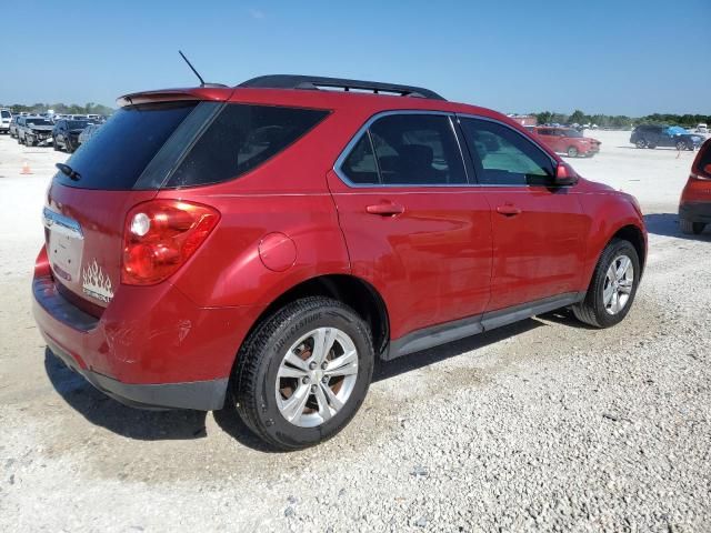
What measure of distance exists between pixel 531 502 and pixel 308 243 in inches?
60.5

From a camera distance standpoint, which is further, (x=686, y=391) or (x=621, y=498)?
(x=686, y=391)

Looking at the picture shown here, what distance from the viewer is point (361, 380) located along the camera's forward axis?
123 inches

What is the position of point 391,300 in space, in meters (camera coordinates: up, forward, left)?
(-0.18, 3.17, -0.20)

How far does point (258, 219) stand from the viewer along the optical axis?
2623mm

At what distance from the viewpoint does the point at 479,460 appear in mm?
2926

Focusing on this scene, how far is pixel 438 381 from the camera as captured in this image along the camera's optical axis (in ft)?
12.6

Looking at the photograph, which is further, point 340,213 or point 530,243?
point 530,243

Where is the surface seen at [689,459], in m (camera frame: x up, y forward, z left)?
(-0.98, 2.97, -1.69)

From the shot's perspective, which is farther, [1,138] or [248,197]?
[1,138]

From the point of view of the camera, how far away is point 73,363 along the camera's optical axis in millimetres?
2762

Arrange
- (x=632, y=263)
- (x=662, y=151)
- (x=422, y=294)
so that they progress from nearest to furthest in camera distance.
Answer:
(x=422, y=294) → (x=632, y=263) → (x=662, y=151)

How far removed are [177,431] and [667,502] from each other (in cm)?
242

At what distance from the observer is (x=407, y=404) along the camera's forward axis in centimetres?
351

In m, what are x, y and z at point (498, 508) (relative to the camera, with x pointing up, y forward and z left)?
(-1.06, 2.56, -0.62)

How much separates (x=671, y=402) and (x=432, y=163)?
6.81ft

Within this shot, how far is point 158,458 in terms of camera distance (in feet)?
9.48

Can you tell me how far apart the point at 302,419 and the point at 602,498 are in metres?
1.44

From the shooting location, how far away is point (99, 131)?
3271mm

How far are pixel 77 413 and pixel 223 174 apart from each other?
171cm

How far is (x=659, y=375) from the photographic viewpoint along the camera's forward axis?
13.1 ft

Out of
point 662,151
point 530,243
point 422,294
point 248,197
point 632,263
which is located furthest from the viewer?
point 662,151

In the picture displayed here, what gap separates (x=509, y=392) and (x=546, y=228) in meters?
1.16
